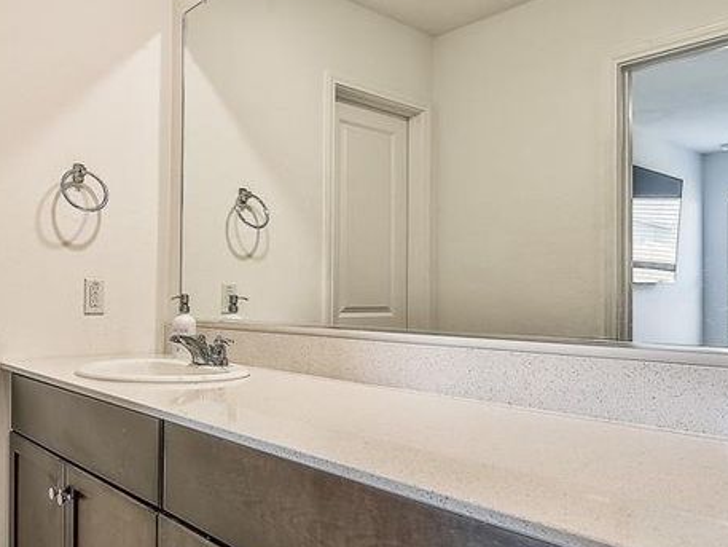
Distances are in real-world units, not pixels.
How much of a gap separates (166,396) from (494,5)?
1055mm

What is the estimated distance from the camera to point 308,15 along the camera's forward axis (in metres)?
1.82

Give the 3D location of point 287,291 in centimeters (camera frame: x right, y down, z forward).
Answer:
(-22, 5, 185)

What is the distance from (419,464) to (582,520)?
0.73 ft

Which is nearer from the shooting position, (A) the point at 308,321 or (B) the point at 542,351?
(B) the point at 542,351

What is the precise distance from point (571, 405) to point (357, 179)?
2.44 ft

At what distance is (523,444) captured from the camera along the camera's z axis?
3.26 feet

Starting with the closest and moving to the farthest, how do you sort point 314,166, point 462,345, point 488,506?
point 488,506 < point 462,345 < point 314,166

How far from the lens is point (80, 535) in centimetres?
139

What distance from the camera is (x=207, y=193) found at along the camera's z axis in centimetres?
208

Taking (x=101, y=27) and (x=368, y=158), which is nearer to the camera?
(x=368, y=158)

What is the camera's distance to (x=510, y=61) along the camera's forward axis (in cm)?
142

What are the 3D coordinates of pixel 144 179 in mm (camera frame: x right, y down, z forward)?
(-743, -315, 2137)

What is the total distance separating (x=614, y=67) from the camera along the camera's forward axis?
4.18 ft

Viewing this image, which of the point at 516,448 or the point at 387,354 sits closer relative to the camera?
the point at 516,448

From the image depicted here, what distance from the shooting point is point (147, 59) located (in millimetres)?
2167

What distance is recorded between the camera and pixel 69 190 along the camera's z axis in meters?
1.94

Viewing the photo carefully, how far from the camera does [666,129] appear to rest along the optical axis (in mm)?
1218

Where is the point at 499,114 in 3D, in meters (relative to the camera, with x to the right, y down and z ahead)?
(0.27, -0.33, 1.43)

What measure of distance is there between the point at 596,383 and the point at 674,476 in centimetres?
38

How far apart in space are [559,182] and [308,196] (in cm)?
71

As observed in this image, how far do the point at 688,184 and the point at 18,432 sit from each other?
5.62 feet

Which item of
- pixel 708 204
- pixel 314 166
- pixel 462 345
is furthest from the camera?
pixel 314 166
